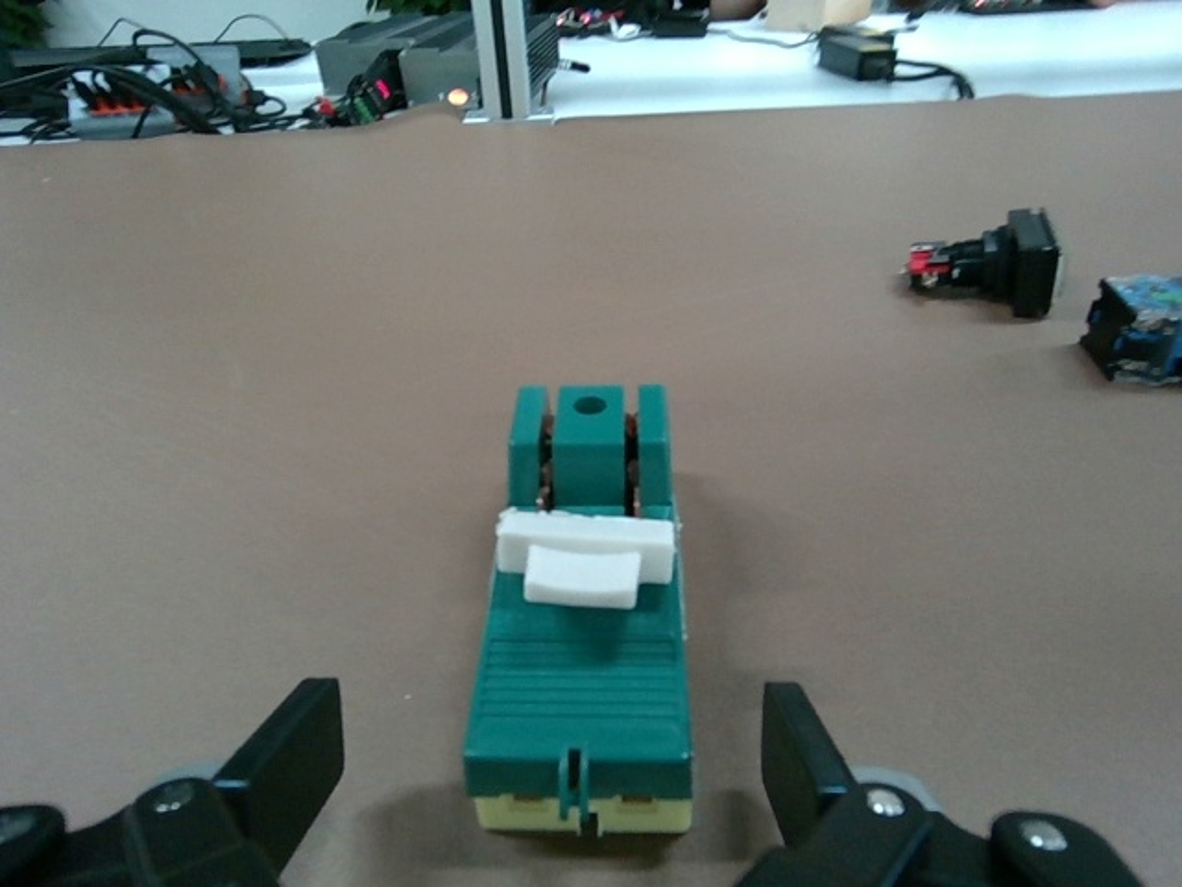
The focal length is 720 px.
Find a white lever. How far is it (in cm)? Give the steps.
Pixel: (584, 558)
Opposite edges: (526, 574), (640, 582)
Size in the image = √((640 - 526)² + (582 - 574)²) = 114 px
Actual size ≈ 2.3 cm
Distance from the camera = focal length · actual size / size in the image = 720 · 2.3 / 114 = 14.5 cm
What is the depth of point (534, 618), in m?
0.158
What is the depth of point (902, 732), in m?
0.166
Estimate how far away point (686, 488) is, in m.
0.238
